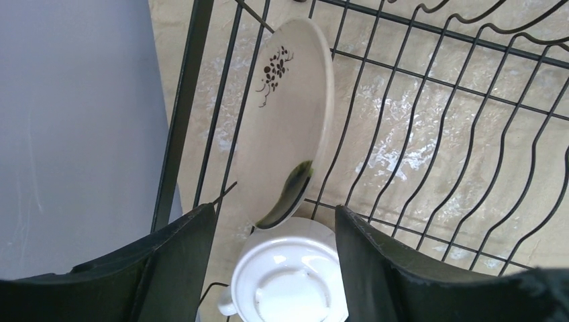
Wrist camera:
Roughly how much farther back than the surface at (112, 155) is the surface at (249, 231)?
The surface at (249, 231) is farther from the camera than the surface at (112, 155) by 6.4 cm.
Find the distance between the surface at (141, 208) and the camera.
Looking through the camera, the surface at (141, 208) is about 28.5 cm away.
Could you check if the surface at (381, 243) is closer to the camera than 4.3 cm? Yes or no?
no
What's the depth to the surface at (461, 109)?
Along the camera's viewing axis, the surface at (461, 109) is 26.0 cm out.
Looking at this photo, is the surface at (427, 260) or the surface at (327, 292) farther from where the picture was taken?
Of the surface at (427, 260) and the surface at (327, 292), the one sitting further away is the surface at (327, 292).
